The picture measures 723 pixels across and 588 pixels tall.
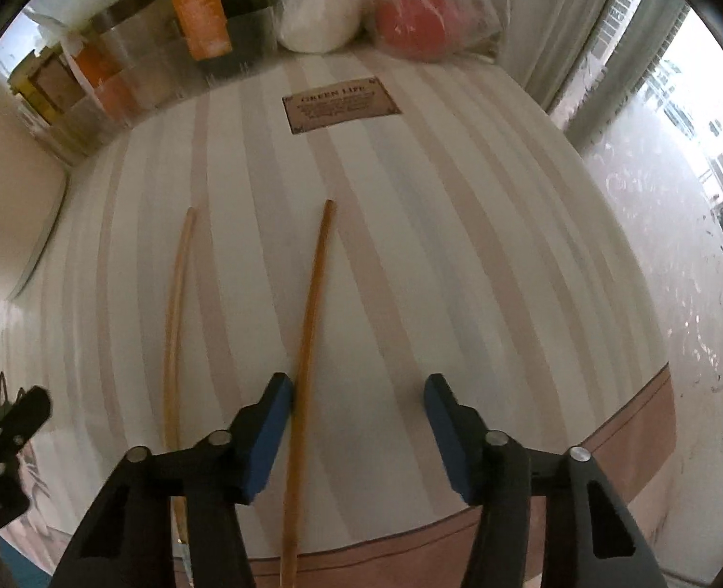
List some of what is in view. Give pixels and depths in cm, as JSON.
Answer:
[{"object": "darker chopstick", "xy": [311, 314], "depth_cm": 13.0}, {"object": "striped counter", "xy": [456, 265], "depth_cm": 14.1}, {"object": "brown label", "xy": [341, 104], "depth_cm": 17.8}, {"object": "paler chopstick", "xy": [176, 314], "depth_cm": 13.1}]

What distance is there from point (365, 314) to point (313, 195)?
0.233ft

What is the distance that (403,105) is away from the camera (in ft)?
0.588

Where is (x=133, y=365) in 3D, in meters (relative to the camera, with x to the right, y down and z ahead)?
(-0.123, 0.037, 0.123)

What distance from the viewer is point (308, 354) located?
0.410ft

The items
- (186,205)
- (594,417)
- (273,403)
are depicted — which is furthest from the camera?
(186,205)

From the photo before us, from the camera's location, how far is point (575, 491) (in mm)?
48

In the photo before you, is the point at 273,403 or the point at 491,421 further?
the point at 491,421

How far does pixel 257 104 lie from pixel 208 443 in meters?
0.217

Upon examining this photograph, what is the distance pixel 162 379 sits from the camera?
122 mm

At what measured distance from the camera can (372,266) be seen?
0.140 m

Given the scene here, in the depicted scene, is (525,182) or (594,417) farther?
(525,182)

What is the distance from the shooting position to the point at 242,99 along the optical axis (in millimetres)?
183

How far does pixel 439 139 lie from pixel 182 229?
0.545 feet

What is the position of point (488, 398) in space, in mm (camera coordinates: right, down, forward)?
(58, 47, 121)

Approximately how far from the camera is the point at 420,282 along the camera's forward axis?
0.138 metres

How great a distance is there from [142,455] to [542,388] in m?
0.164

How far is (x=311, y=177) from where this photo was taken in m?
0.158
